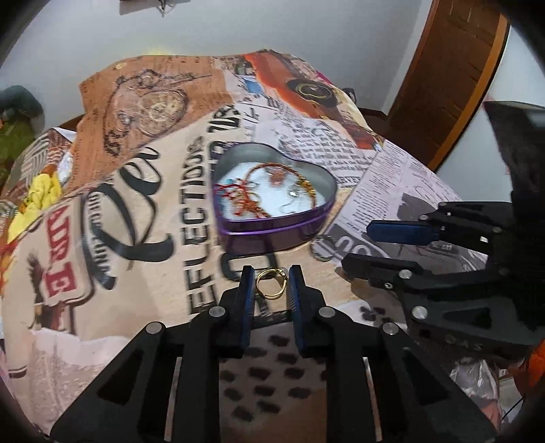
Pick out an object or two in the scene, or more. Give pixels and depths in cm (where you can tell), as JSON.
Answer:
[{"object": "gold ring", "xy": [270, 285]}, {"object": "heart tin", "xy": [272, 191], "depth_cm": 16.4}]

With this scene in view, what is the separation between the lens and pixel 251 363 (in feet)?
0.302

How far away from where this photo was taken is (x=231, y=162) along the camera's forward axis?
0.585 feet

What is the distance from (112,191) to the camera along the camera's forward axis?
16.4 cm

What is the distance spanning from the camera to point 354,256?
13.0cm

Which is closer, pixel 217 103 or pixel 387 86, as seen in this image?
pixel 217 103

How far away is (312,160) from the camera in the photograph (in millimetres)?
228

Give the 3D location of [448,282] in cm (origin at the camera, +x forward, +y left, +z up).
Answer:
(7.3, -8.7, -3.1)

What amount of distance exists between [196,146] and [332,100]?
488 mm

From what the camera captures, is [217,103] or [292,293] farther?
[217,103]

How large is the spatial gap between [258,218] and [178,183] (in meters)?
0.095

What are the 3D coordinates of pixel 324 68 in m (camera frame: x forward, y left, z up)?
(1.281, -0.398, 1.168)

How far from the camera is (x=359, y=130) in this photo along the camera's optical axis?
0.301 metres

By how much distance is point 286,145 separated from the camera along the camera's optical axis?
0.239 metres

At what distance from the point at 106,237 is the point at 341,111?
606mm

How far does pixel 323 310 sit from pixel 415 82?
219.5 cm

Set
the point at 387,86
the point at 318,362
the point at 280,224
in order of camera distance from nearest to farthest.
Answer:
the point at 318,362, the point at 280,224, the point at 387,86

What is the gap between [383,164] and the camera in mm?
254
